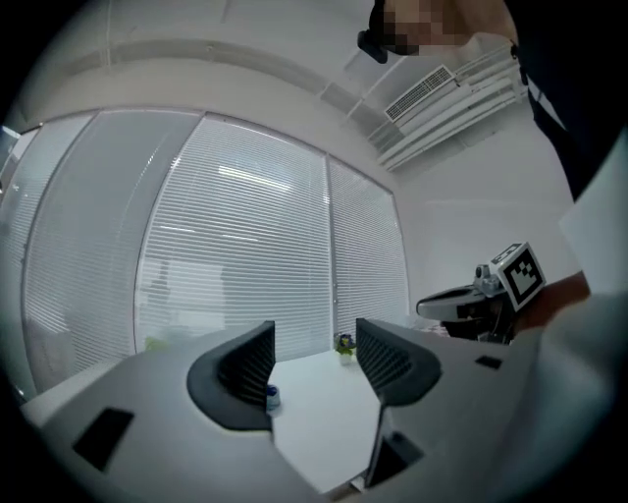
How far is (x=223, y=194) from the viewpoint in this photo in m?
0.659

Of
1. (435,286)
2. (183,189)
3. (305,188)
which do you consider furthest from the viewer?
(435,286)

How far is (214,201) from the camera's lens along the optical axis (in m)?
0.629

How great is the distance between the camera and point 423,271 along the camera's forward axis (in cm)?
139.2

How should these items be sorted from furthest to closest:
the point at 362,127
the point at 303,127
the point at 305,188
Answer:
the point at 362,127
the point at 303,127
the point at 305,188

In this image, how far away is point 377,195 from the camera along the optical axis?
4.756 feet

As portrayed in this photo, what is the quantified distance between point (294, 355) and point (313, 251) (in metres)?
0.594

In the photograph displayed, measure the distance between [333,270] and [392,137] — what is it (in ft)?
6.801

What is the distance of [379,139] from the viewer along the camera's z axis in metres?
1.705

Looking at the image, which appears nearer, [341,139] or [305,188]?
[305,188]

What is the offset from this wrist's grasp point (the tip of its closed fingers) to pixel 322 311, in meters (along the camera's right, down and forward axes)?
(0.036, 0.307, 0.730)

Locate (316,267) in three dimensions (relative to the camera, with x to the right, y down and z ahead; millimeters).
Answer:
(9, 99, 882)

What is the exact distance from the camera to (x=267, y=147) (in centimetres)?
85.4

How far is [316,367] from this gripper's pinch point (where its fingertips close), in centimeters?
63.7

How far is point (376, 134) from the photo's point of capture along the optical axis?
5.405ft

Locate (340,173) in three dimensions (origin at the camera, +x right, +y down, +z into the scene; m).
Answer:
(0.228, -0.685, 1.203)

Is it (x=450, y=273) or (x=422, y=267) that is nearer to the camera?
(x=450, y=273)

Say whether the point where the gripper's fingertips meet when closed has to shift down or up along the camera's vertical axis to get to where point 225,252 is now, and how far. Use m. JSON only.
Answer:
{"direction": "up", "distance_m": 0.045}

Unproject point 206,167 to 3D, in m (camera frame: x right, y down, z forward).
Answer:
(-0.579, -0.448, 0.624)

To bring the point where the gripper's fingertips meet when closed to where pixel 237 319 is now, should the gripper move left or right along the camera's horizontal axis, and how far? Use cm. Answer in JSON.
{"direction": "left", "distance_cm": 35.7}

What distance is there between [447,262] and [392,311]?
78.6 cm

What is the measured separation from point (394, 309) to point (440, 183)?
155.4 centimetres

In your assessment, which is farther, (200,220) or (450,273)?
(450,273)

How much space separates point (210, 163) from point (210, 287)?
2.135 ft

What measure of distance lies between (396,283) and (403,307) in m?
0.277

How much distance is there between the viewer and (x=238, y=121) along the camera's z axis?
2.513ft

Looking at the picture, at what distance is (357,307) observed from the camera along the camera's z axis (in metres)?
0.981
